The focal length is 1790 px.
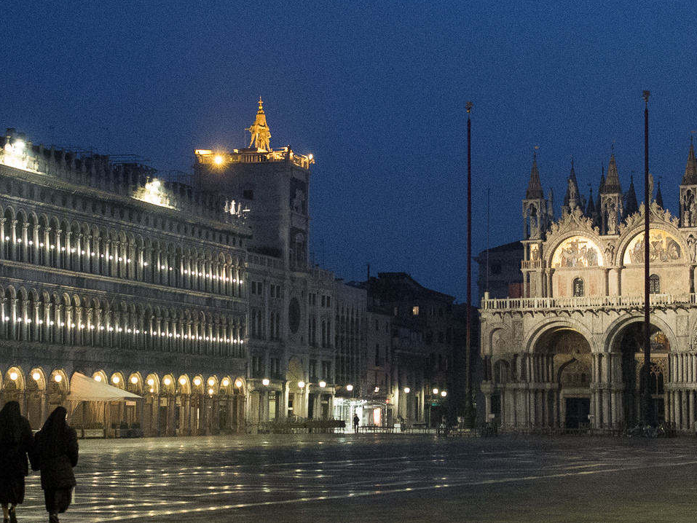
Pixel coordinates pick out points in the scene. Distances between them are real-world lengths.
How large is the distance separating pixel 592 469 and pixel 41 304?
145 feet

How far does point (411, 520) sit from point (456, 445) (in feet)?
149

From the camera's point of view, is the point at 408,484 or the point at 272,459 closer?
the point at 408,484

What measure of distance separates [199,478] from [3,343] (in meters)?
43.2

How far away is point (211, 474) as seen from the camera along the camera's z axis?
3613 centimetres

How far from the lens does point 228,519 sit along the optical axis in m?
21.7

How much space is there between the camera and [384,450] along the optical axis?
58.1 metres

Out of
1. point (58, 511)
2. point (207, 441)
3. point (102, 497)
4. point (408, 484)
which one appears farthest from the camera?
point (207, 441)

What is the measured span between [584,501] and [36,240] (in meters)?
55.9

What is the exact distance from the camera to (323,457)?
49441mm

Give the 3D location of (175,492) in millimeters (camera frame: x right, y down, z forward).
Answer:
(-2764, 3690, 28762)

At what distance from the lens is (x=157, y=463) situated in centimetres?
4269

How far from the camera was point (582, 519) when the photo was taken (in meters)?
21.5

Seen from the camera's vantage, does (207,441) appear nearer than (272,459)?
No

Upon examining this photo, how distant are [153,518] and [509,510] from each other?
4815 mm

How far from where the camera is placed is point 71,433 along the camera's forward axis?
19.2 meters

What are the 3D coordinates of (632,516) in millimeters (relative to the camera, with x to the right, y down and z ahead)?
(3509, 3145, 22186)

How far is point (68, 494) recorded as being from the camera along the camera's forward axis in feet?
63.2

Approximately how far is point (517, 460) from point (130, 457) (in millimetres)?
10298

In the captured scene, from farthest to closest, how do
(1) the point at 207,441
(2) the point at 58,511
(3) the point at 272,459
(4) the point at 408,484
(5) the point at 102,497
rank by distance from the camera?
(1) the point at 207,441
(3) the point at 272,459
(4) the point at 408,484
(5) the point at 102,497
(2) the point at 58,511

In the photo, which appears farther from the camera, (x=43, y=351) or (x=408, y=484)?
(x=43, y=351)

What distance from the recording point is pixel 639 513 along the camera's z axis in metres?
22.6

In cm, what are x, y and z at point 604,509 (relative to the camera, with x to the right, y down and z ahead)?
(337, 326, 2362)
